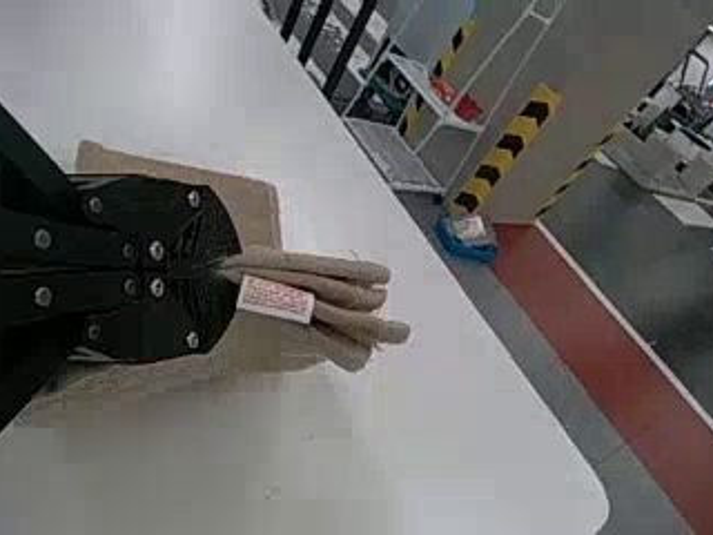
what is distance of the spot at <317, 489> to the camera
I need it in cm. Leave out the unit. 33.5
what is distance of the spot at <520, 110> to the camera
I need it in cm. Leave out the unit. 225.9
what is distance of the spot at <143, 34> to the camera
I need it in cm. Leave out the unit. 65.9
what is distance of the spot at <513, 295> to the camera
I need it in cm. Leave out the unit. 231.1
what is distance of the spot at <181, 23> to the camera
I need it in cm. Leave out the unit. 73.4
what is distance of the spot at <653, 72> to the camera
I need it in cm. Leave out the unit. 235.0
